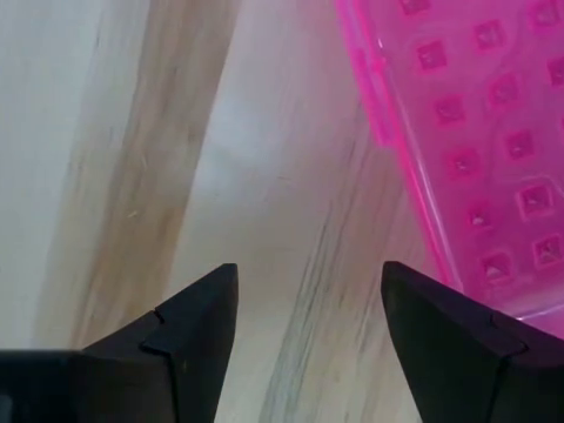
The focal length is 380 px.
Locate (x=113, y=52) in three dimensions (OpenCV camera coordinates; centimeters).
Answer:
(-5.6, -5.3, 12.5)

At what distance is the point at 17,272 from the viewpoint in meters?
0.133

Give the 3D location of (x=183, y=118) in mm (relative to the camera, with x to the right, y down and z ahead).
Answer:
(-32, -31, 126)

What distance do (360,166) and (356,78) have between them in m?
0.028

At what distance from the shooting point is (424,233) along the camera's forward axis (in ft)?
0.406

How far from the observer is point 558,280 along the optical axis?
116 millimetres

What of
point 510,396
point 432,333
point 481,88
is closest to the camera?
point 510,396

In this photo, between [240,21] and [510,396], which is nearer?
[510,396]

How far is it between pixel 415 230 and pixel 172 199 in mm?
81

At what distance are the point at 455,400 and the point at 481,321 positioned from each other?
0.016 metres

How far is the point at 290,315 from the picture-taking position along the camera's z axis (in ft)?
0.423

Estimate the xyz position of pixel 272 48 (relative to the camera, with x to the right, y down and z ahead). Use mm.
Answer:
(-3, -52, 123)

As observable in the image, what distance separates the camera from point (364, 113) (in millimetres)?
122

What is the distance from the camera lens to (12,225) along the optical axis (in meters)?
0.132

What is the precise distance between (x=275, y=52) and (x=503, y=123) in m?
0.072

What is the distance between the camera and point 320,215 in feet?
0.412

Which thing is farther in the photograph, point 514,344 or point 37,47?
point 37,47

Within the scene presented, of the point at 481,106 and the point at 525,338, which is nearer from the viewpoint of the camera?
the point at 525,338

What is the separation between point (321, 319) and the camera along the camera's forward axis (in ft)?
0.421

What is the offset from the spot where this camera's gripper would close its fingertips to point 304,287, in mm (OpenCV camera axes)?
(-1, 5, 18)

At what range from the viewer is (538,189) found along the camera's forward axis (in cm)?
11.4

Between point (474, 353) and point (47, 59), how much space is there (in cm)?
14.8

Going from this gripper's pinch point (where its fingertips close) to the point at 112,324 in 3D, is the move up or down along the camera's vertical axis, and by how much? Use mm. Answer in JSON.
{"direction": "down", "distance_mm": 20}

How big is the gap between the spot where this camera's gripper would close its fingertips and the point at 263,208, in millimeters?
31

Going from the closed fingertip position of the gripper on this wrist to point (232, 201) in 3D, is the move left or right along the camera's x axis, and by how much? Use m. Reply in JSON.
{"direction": "left", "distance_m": 0.025}

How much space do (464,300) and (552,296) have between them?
0.196 ft

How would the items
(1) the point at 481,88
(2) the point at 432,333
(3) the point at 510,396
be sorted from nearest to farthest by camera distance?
(3) the point at 510,396 < (2) the point at 432,333 < (1) the point at 481,88
